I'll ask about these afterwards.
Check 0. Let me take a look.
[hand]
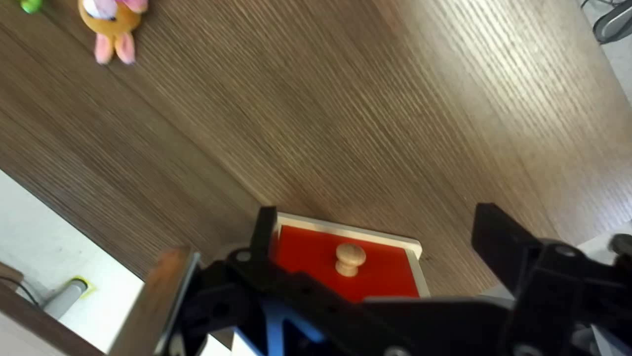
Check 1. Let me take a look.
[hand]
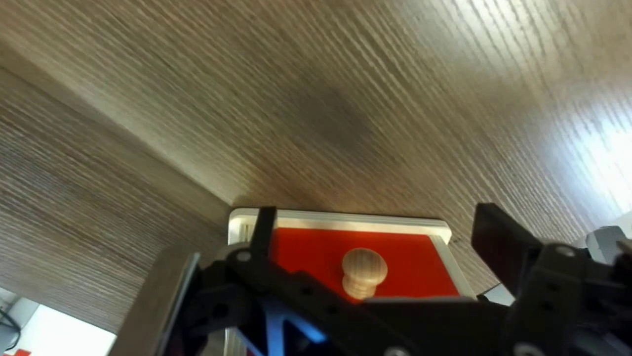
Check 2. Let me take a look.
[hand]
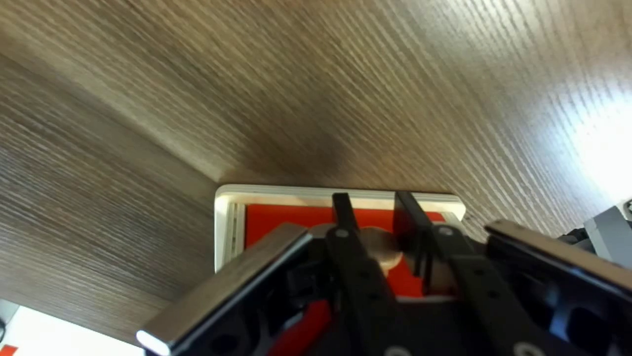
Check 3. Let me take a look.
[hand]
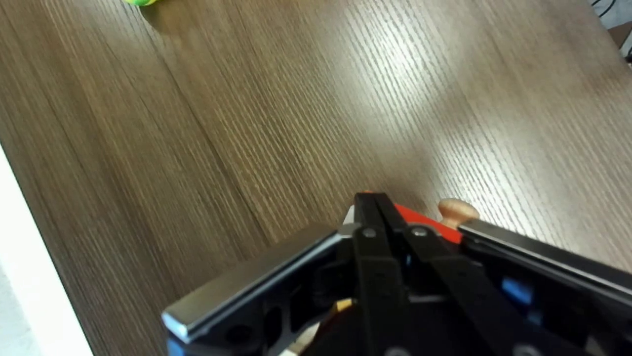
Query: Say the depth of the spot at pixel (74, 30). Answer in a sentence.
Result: The picture puts the spot at pixel (74, 30) at a depth of 30.7 cm.
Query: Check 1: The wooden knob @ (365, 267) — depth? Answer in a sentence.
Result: The picture puts the wooden knob @ (365, 267) at a depth of 19.5 cm.
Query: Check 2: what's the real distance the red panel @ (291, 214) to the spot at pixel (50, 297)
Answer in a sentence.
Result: The distance separating the red panel @ (291, 214) and the spot at pixel (50, 297) is roughly 18.5 cm.
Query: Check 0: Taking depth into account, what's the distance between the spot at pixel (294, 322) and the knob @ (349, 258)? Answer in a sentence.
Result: The spot at pixel (294, 322) and the knob @ (349, 258) are 20.2 cm apart.
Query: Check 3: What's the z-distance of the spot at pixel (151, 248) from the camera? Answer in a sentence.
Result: Looking through the camera, the spot at pixel (151, 248) is about 29.1 cm away.
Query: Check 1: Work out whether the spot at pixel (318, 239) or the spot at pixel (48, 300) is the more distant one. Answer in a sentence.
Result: Of the two, the spot at pixel (318, 239) and the spot at pixel (48, 300), the farther is the spot at pixel (48, 300).
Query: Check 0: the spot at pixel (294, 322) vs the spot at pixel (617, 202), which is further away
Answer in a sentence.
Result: Comparing the spot at pixel (617, 202) and the spot at pixel (294, 322), the more distant object is the spot at pixel (617, 202).
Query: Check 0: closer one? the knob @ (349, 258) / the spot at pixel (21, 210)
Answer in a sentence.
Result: Of the two, the knob @ (349, 258) and the spot at pixel (21, 210), the one nearest the camera is the knob @ (349, 258).
